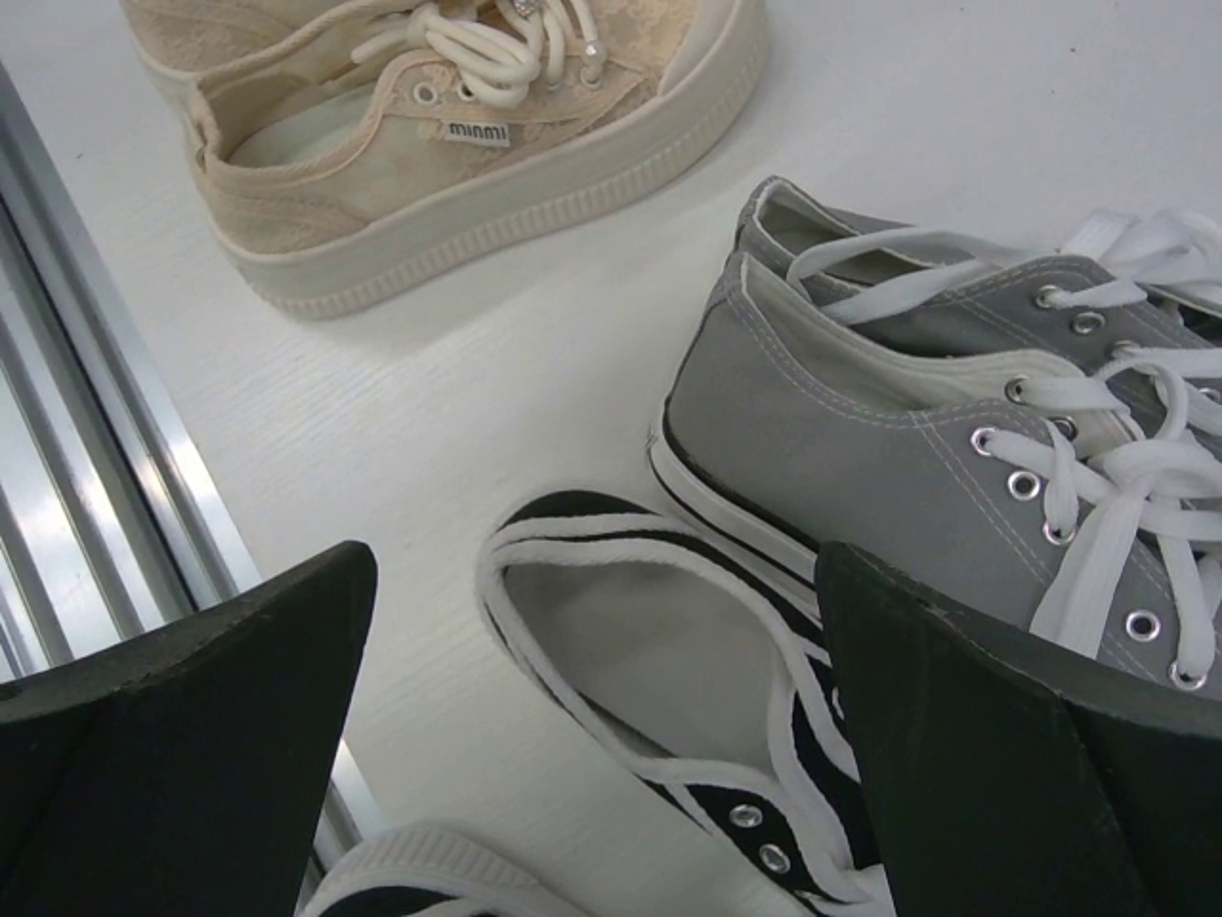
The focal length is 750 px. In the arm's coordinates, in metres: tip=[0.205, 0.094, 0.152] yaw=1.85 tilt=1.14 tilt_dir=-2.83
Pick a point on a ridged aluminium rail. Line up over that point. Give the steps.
Ridged aluminium rail: at (96, 383)
Going straight down, the gripper lands at: (617, 614)
Offset right in the image ≈ -0.232 m
Offset up in the image ≈ 0.100 m
Image right, in the arm's axes = (cos(yaw), sin(yaw)) = (cos(1.85), sin(1.85)) = (-0.276, 0.961)
Image up, in the arm's axes = (-sin(yaw), cos(yaw)) = (-0.961, -0.276)
Move = offset right × image right + offset up × image up = -0.232 × (-0.276, 0.961) + 0.100 × (-0.961, -0.276) = (-0.032, -0.251) m
Target = tip + move = (0.205, 0.094) + (-0.032, -0.251) = (0.173, -0.157) m
Distance to move = √((-0.032)² + (-0.251)²) = 0.253 m
Lined up before moving (within 0.02 m)? 0.253 ≥ 0.02, so no
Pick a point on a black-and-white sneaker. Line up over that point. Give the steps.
Black-and-white sneaker: at (669, 669)
Going straight down, the gripper lands at: (617, 614)
Offset right in the image ≈ 0.019 m
Offset up in the image ≈ -0.020 m
Image right, in the arm's axes = (cos(yaw), sin(yaw)) = (cos(1.85), sin(1.85)) = (-0.276, 0.961)
Image up, in the arm's axes = (-sin(yaw), cos(yaw)) = (-0.961, -0.276)
Move = offset right × image right + offset up × image up = 0.019 × (-0.276, 0.961) + (-0.020) × (-0.961, -0.276) = (0.014, 0.024) m
Target = tip + move = (0.205, 0.094) + (0.014, 0.024) = (0.219, 0.118) m
Distance to move = √(0.014² + 0.024²) = 0.028 m
Lined up before moving (within 0.02 m)? 0.028 ≥ 0.02, so no
